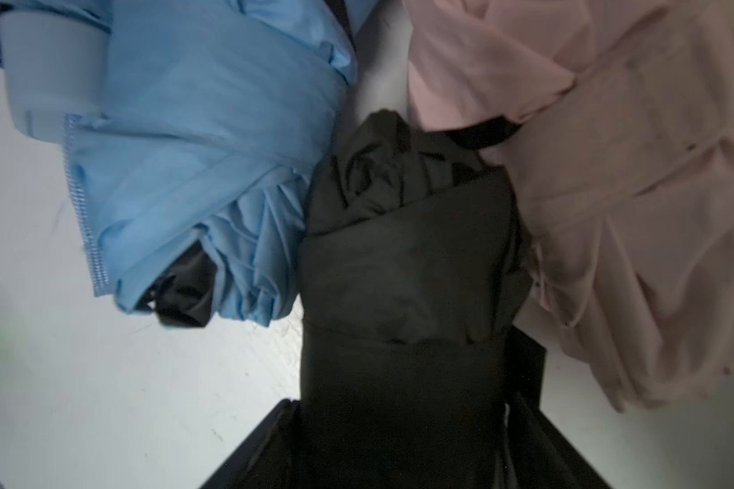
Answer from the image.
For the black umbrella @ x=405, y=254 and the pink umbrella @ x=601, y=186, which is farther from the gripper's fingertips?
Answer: pink umbrella
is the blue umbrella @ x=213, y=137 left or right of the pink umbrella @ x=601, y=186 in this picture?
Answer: left
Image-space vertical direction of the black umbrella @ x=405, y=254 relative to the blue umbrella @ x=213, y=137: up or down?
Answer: down
